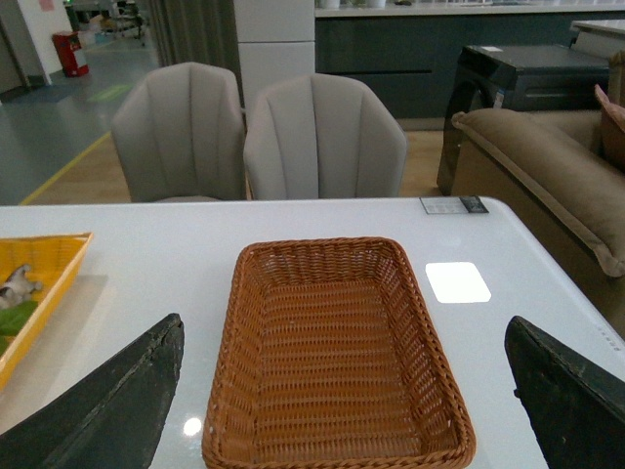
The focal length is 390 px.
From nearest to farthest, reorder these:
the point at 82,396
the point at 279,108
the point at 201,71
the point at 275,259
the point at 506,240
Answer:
the point at 82,396 → the point at 275,259 → the point at 506,240 → the point at 279,108 → the point at 201,71

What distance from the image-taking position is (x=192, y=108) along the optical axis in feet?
4.454

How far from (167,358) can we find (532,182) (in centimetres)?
129.0

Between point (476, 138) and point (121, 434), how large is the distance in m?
1.610

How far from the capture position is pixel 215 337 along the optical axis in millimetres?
532

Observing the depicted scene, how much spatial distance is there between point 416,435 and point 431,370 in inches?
2.64

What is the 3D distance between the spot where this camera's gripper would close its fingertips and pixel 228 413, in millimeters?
329

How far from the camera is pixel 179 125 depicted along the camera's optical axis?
137.4 centimetres

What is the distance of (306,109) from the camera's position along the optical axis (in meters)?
1.134

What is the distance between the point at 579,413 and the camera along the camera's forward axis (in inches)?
2.96

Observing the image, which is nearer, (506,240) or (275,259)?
(275,259)

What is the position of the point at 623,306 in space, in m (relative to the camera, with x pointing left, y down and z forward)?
(-0.716, 0.155, 0.885)

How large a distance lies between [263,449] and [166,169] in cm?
125.4

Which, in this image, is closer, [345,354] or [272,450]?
[272,450]

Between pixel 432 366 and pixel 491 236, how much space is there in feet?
1.367

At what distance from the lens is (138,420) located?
7.8 centimetres

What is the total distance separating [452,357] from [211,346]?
31.7 cm

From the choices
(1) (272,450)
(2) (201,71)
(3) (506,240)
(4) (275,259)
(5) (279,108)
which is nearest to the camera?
(1) (272,450)

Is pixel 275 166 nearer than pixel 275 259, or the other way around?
pixel 275 259

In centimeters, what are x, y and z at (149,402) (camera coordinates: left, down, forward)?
(3.4, 3.4, 8.1)

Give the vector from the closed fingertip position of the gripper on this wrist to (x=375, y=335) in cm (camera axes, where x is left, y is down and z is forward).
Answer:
(-7.6, 10.6, 41.4)

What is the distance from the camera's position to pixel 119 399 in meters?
0.071

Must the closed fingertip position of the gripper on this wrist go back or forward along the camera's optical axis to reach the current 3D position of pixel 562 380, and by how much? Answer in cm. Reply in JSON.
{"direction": "back", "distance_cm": 2.2}

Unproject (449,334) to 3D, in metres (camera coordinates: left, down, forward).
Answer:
(-0.188, 0.131, 0.531)

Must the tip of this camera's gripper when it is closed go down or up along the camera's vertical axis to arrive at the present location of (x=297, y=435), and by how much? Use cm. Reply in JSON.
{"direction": "down", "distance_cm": 18.2}

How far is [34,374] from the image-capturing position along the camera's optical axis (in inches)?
19.21

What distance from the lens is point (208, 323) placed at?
554 millimetres
